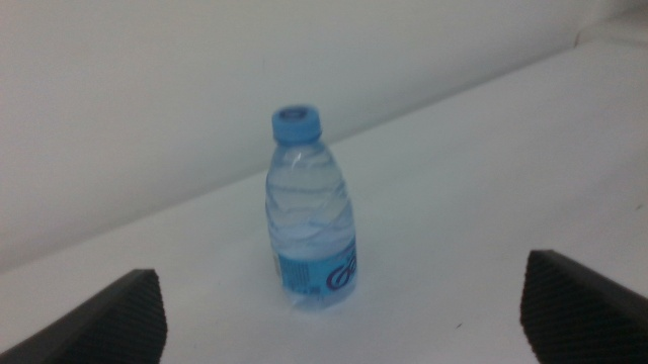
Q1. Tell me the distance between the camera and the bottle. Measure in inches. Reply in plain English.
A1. Estimated at 12.5 inches.

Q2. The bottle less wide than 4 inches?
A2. yes

